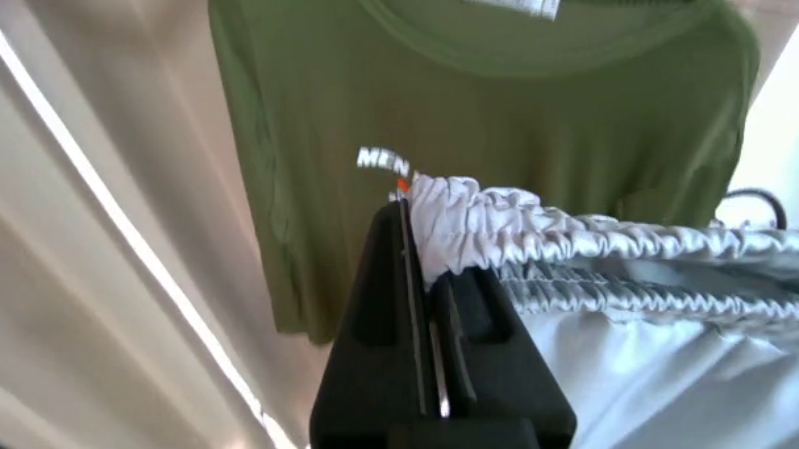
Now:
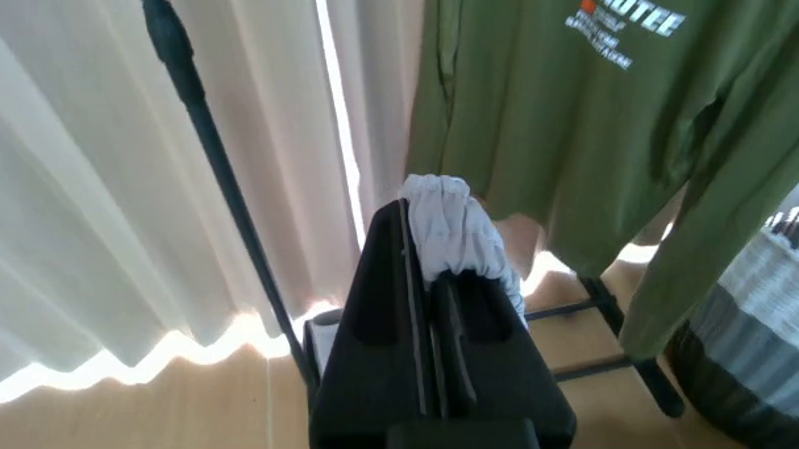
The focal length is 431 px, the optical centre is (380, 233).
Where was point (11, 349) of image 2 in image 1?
out of view
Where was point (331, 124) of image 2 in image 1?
[166, 312]
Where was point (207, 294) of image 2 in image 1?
out of view
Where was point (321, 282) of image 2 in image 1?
[214, 444]
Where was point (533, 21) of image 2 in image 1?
[355, 197]
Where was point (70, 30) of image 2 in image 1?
out of view
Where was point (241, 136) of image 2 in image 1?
[55, 347]
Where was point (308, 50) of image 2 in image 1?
[111, 253]
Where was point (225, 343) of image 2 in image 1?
out of view
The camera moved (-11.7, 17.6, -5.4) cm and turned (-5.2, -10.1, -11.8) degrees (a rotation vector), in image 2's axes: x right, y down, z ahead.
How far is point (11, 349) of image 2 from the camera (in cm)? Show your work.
Same point in image 1: out of view, so can't triangulate
Depth ≈ 90.5 cm
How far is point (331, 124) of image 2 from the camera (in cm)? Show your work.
Same point in image 1: (166, 312)
Lens distortion: small
Corrected for the turn = (166, 312) rotated by (5.2, 10.1, 11.8) degrees = (248, 234)
Disparity in y = 234 - 124 = 110 px
Pixels from centre = 234 - 233 = 1 px
Depth = (focal length × move down - pixels from centre × move ahead) / disparity = (431 × 17.6 - 1 × (-5.4)) / 110 = (7585.6 - (-5.4)) / 110 = 7591 / 110 = 69.0 cm
